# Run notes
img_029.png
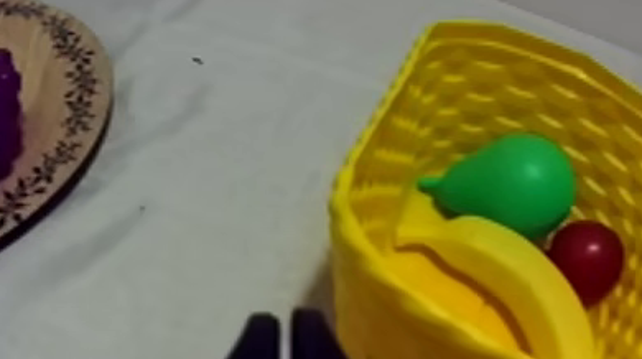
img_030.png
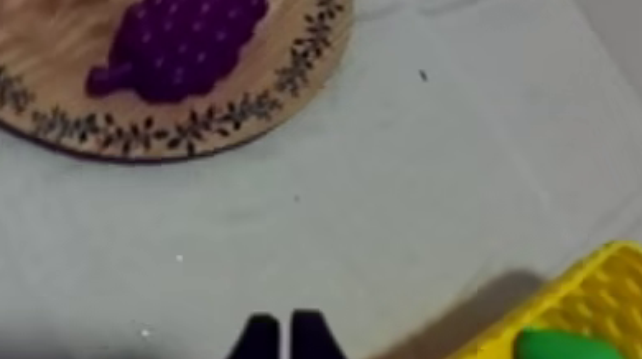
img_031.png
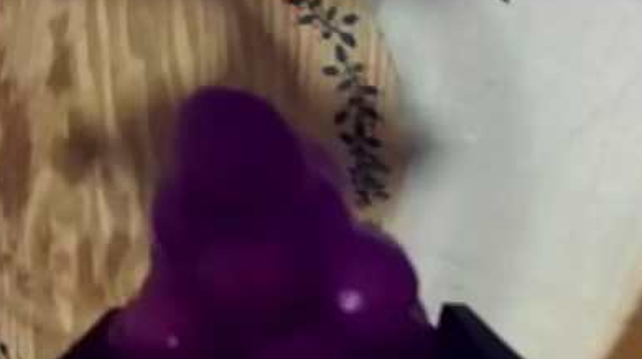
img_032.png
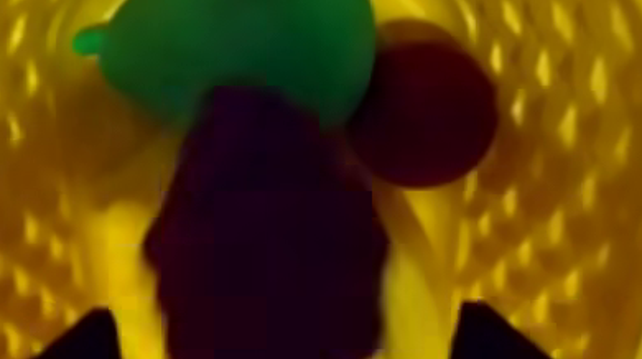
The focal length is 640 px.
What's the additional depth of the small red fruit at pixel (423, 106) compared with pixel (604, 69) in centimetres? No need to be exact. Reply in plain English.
That's about 4 cm.
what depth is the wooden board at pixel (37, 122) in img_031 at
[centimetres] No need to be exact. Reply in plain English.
Roughly 31 cm from the viewpoint.
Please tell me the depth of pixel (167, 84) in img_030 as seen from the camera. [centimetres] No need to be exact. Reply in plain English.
Approximately 34 cm.
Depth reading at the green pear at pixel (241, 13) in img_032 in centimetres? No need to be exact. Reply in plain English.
16 cm or so.
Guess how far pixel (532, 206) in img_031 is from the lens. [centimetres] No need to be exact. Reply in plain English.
I'd say 32 cm.
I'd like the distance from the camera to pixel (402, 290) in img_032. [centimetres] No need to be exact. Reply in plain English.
It's about 22 cm away.
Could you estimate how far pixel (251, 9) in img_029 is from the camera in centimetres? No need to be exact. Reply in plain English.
Maybe 53 cm.
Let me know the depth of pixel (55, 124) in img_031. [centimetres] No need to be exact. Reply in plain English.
31 cm, roughly.
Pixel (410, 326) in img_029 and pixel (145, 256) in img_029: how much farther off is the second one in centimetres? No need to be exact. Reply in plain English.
Looks like 12 cm.
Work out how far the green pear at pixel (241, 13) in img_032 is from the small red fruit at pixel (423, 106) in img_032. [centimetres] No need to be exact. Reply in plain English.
Somewhere around 6 cm.
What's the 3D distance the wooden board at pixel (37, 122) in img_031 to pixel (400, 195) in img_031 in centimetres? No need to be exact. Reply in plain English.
Roughly 19 cm in a straight line.
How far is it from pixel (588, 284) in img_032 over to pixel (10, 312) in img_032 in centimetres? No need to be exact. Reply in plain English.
Around 16 cm.
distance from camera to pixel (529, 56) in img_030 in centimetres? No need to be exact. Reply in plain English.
50 cm.
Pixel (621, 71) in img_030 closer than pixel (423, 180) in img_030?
no
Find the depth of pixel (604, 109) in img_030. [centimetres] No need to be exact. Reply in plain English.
Close to 52 cm.
